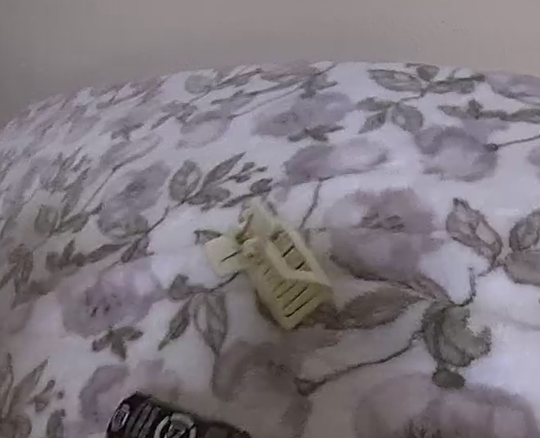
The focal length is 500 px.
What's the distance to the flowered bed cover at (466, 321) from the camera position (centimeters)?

20

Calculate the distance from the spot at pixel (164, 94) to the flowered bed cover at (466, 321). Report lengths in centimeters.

43

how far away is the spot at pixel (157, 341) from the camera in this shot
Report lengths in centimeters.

26

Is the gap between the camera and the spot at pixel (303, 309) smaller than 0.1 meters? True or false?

false

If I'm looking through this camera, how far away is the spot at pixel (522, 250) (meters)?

0.22

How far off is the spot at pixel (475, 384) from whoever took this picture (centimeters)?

18

